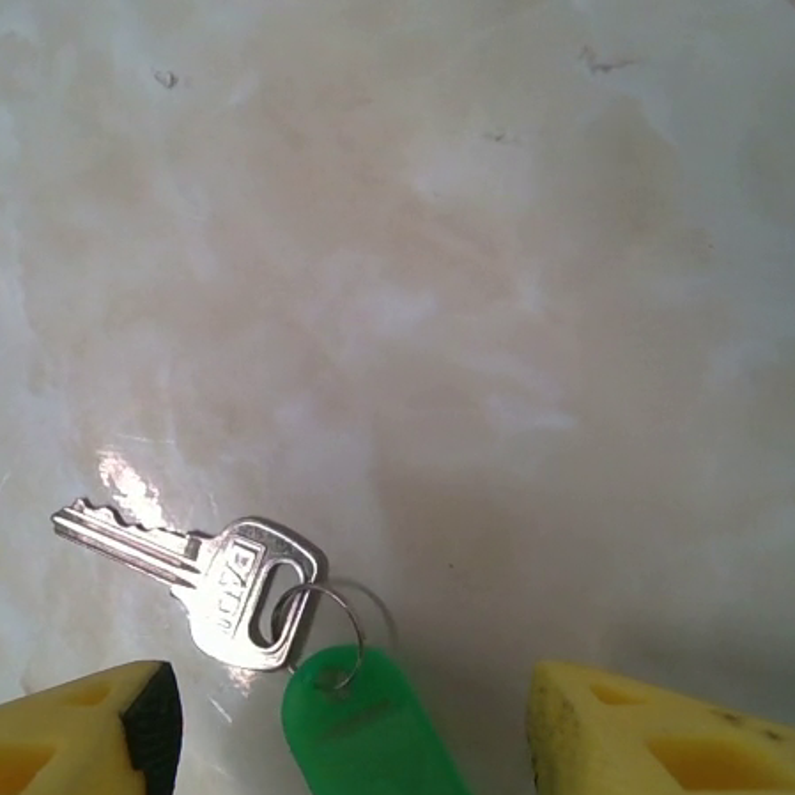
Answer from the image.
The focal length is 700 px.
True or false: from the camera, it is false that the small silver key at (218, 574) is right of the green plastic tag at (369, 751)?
true

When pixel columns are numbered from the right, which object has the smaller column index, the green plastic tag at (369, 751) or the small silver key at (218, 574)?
the green plastic tag

